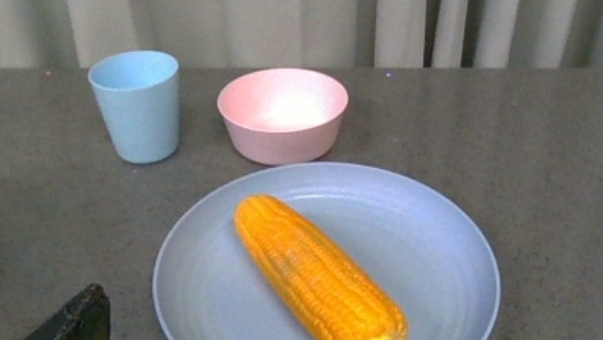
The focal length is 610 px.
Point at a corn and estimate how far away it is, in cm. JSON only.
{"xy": [335, 301], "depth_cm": 35.3}
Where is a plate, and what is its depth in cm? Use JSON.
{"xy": [424, 250], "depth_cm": 44.5}
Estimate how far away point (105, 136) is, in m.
0.599
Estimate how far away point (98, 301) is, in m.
0.094
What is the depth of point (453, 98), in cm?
66.7
